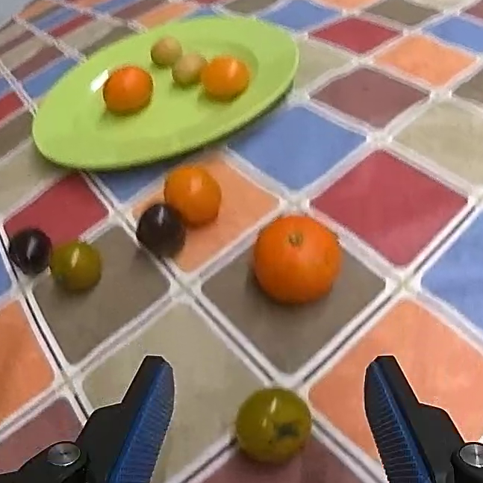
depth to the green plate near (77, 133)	32 centimeters
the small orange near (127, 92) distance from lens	32 centimeters
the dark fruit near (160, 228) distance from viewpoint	23 centimeters
